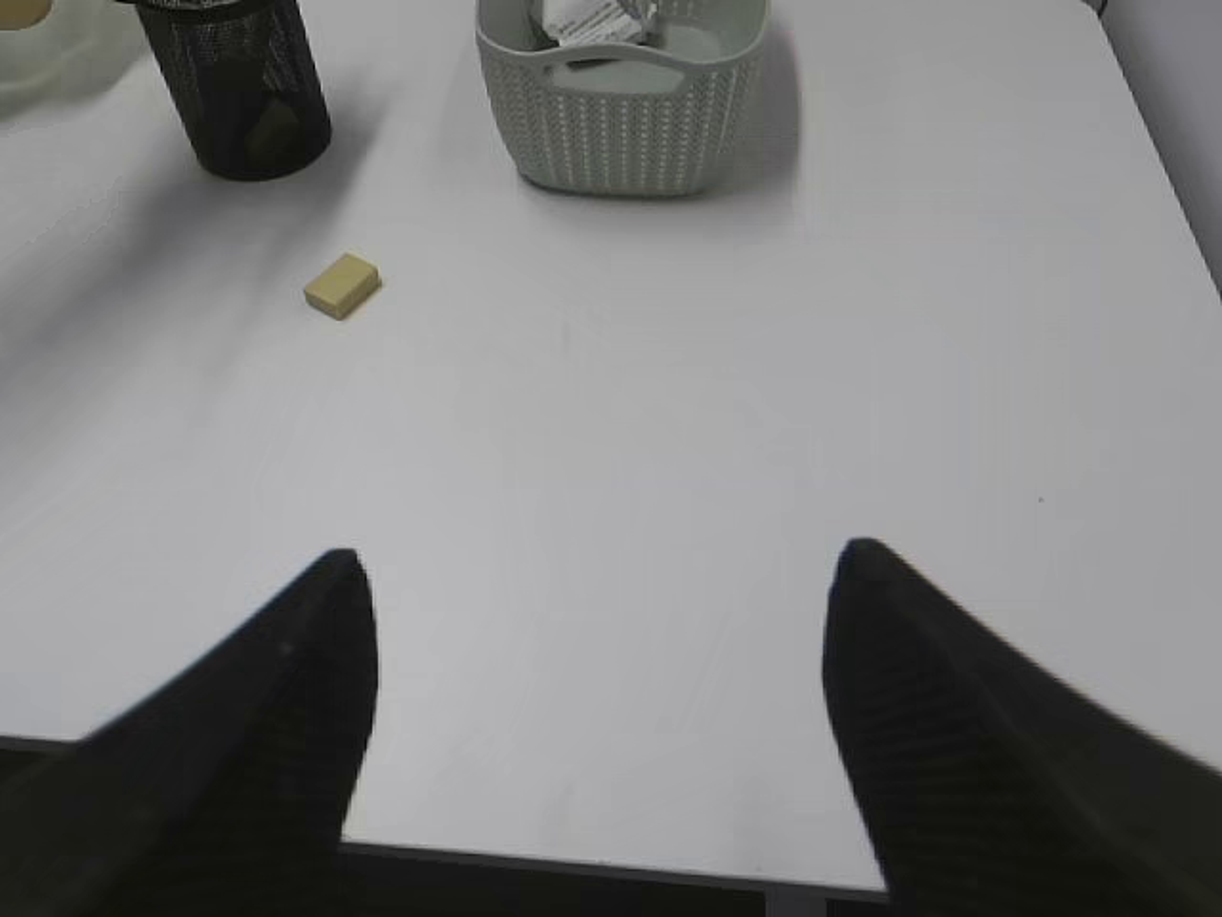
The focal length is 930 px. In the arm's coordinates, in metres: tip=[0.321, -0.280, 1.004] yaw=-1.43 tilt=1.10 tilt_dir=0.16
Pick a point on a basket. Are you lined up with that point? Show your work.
Basket: at (621, 106)
Where the gripper would land if lowered vertically: below the image
Offset right in the image ≈ 0.011 m
Offset up in the image ≈ 0.354 m
Image right, in the arm's axes = (cos(yaw), sin(yaw)) = (cos(-1.43), sin(-1.43)) = (0.140, -0.990)
Image up, in the arm's axes = (-sin(yaw), cos(yaw)) = (0.990, 0.140)
Move = offset right × image right + offset up × image up = 0.011 × (0.140, -0.990) + 0.354 × (0.990, 0.140) = (0.352, 0.039) m
New position = tip + move = (0.321, -0.280) + (0.352, 0.039) = (0.673, -0.241) m
Length of the move = √(0.352² + 0.039²) = 0.354 m
Lined up (within 0.02 m)? 0.354 ≥ 0.02, so no
